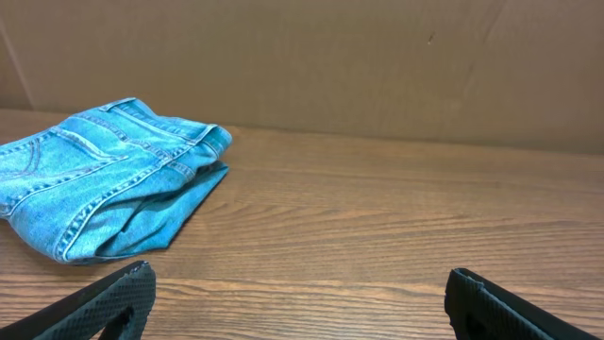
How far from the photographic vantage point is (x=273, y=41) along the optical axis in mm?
521

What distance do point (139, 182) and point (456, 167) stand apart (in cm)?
51.4

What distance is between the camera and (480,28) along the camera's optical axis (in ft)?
1.715

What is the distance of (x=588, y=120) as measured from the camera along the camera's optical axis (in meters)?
0.648

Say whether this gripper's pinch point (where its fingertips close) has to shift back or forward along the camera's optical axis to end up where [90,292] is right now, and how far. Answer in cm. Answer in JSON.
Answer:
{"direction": "back", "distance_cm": 2.5}

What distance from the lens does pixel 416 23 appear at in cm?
51.1

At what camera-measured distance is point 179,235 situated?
1.103ft

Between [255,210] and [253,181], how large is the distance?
0.218 ft

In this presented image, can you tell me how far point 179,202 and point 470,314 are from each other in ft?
1.073

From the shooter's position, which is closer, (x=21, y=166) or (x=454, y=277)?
(x=454, y=277)

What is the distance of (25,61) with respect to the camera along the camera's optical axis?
1.735 ft

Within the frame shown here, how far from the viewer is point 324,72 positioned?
0.555 metres

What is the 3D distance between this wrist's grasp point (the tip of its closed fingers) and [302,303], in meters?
0.205

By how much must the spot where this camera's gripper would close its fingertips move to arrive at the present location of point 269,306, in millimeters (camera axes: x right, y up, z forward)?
(-29, -88, 179)

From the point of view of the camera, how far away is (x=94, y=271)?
0.284 metres

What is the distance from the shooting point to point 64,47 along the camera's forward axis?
517 millimetres

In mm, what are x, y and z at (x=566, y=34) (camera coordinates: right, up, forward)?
(469, 242, 539)

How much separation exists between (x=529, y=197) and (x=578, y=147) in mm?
334

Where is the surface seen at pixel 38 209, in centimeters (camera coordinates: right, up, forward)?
(-23.7, -3.4, 27.2)

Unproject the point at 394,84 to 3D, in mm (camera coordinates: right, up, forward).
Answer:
(171, 162, 574)

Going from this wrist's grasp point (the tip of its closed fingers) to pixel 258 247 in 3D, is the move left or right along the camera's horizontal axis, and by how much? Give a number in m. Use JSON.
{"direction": "left", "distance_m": 0.048}

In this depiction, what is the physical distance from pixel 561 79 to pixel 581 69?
0.121ft

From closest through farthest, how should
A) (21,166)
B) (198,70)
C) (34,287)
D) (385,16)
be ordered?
(34,287), (21,166), (385,16), (198,70)

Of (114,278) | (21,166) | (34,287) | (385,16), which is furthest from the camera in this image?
(385,16)

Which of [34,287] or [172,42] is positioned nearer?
[34,287]

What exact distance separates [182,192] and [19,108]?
1.544 ft
